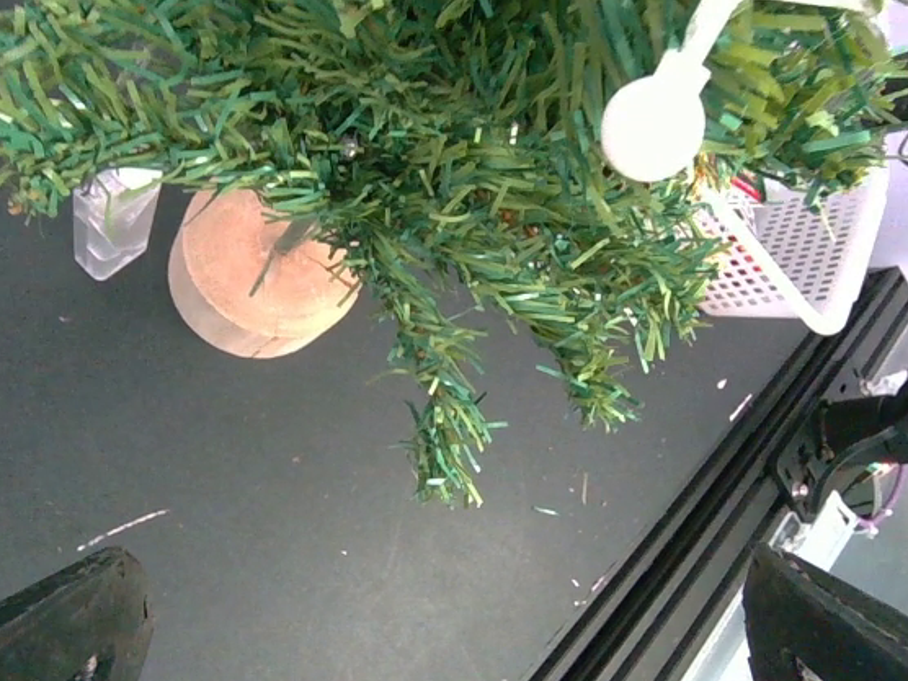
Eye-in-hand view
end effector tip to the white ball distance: 3 inches.
